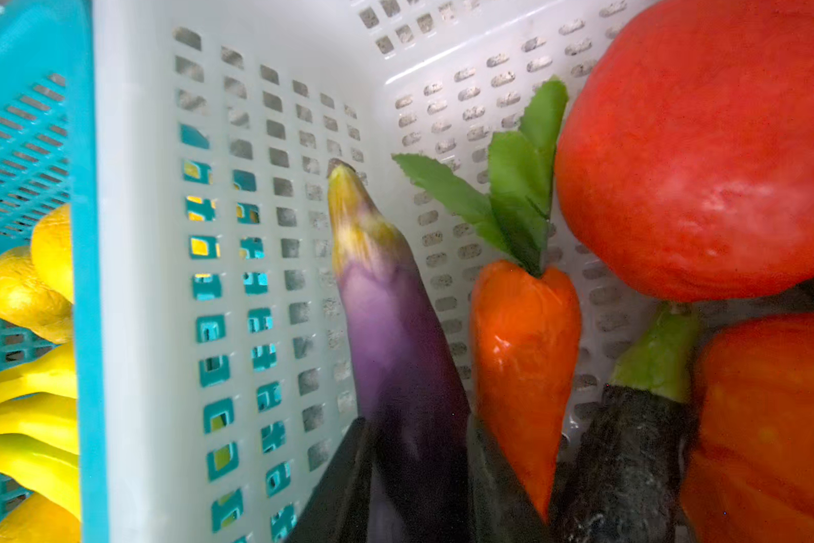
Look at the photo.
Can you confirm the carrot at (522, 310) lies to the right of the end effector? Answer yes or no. yes
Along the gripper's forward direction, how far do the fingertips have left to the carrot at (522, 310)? 0.019 m
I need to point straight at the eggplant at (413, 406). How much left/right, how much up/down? 0.001 m right / 0.018 m up
